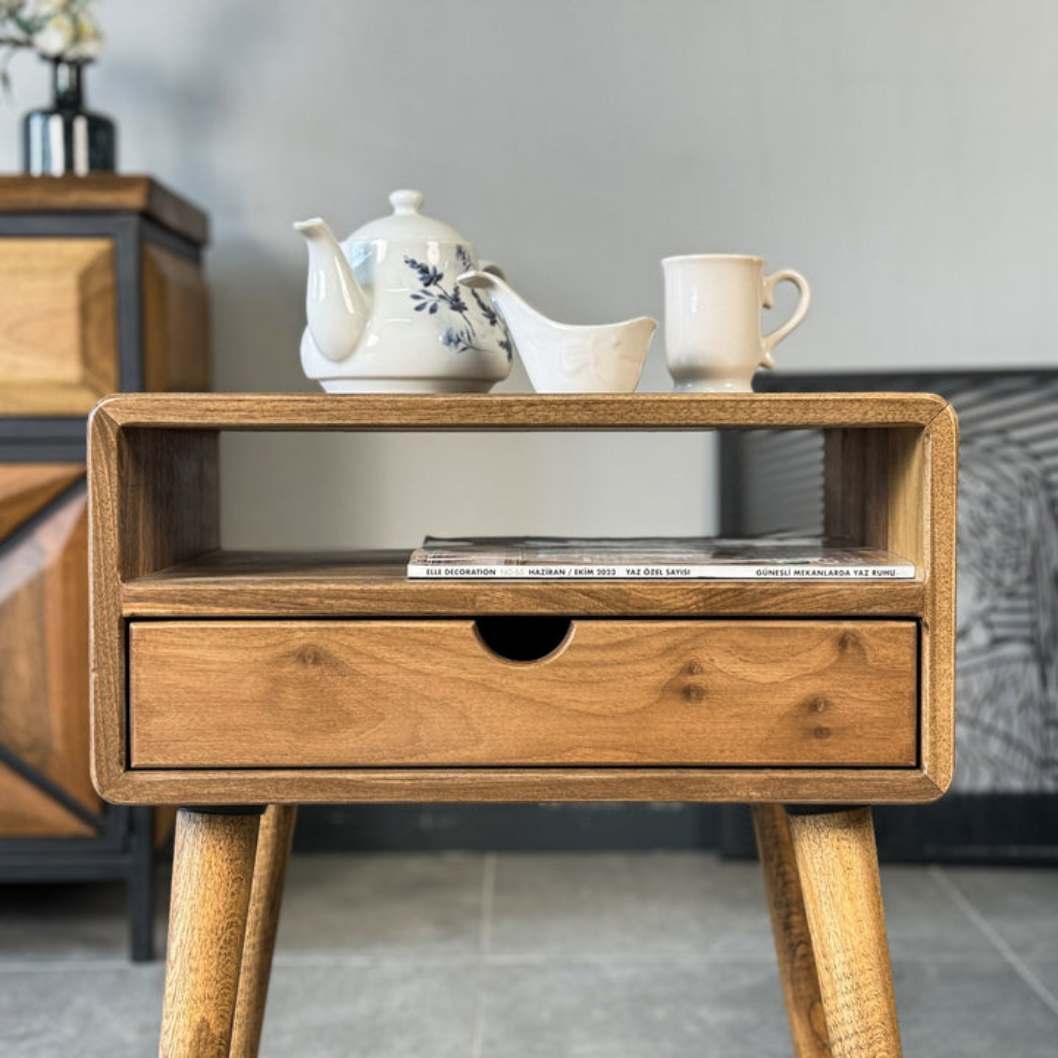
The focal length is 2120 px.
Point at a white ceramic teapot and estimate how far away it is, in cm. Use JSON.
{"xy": [400, 309], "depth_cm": 128.3}
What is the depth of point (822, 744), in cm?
120.5
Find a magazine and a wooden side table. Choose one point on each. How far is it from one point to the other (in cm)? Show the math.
Magazine: at (650, 559), depth ≈ 122.6 cm
Wooden side table: at (501, 723), depth ≈ 120.1 cm
Gap in the image plane ≈ 12.6 cm
Depth gap = 122.6 - 120.1 = 2.5 cm
Straight-line distance = √(gap in the image plane² + depth gap²) = √(12.6² + 2.5²) = 12.8 cm
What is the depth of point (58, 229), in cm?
185.9
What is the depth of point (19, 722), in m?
1.888
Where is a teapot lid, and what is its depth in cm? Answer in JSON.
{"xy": [406, 224], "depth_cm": 131.5}
